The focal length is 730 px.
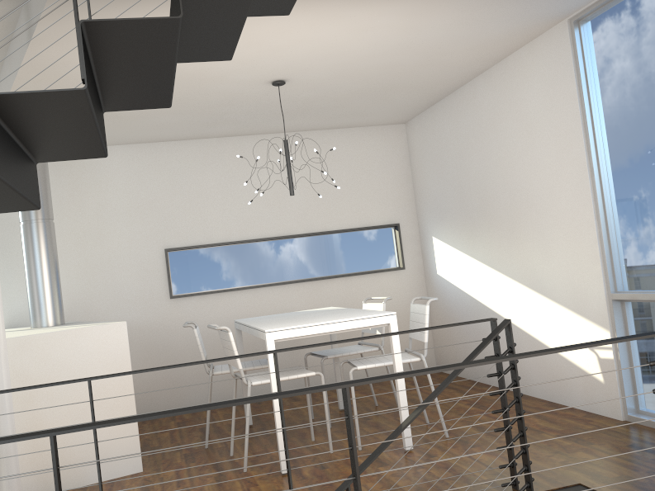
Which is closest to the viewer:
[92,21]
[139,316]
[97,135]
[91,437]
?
[92,21]

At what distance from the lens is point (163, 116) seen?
512 centimetres

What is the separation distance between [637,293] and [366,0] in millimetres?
1985

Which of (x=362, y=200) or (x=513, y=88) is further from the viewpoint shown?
(x=362, y=200)

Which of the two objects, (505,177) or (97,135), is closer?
(97,135)

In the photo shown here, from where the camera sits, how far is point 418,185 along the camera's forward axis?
6360mm

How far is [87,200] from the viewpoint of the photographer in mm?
5822

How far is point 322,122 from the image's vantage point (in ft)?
19.7

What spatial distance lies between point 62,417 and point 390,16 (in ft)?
8.85

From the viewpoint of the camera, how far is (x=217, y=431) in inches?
195

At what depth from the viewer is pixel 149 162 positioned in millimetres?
5956

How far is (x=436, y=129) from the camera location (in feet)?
19.2

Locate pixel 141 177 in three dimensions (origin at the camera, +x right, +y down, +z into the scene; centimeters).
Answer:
(-151, -55, 593)

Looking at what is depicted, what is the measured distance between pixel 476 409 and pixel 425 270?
6.41ft

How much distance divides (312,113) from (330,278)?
145cm

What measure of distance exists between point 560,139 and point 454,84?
1256 millimetres

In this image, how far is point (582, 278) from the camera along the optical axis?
4124 millimetres

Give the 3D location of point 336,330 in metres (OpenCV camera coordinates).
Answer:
(0.05, 0.44, 3.78)

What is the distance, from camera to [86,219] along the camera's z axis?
229 inches

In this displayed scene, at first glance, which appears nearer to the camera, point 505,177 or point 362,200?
point 505,177

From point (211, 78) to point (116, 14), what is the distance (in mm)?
1188

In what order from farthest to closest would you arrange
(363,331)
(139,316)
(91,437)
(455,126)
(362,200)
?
(362,200) → (139,316) → (455,126) → (363,331) → (91,437)

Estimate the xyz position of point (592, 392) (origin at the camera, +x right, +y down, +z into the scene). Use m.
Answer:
(1.50, 0.83, 4.16)
